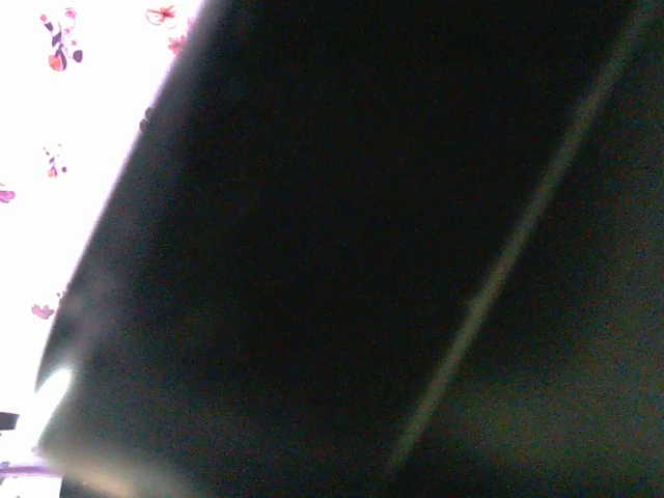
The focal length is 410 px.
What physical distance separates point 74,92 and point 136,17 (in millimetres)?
180

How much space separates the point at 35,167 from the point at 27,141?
0.156ft

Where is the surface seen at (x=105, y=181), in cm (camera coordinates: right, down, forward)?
(-43.3, -12.9, 75.5)

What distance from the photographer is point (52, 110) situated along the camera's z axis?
73.0 centimetres

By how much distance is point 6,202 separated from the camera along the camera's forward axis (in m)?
0.736

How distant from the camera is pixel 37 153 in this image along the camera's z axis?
0.734m

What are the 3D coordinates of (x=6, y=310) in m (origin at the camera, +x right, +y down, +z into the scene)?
(-0.621, 0.116, 0.756)

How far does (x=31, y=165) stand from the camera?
0.735m

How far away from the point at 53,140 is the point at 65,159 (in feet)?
0.127

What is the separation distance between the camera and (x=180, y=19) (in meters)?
0.745

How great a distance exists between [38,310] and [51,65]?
454mm

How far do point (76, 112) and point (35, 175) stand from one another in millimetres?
139

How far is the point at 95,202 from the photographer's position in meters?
0.757

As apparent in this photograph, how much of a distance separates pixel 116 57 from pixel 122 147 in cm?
16.4

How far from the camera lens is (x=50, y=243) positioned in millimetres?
753

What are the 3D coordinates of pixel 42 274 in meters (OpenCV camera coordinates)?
(-0.555, 0.047, 0.757)

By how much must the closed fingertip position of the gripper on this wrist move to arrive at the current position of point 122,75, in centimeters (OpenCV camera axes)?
(-39.5, -36.0, 64.8)

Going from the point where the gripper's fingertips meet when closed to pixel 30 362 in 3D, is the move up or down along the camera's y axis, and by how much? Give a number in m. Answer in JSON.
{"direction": "down", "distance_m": 0.182}

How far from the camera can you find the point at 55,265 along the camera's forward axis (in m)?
0.759

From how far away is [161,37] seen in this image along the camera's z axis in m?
0.744
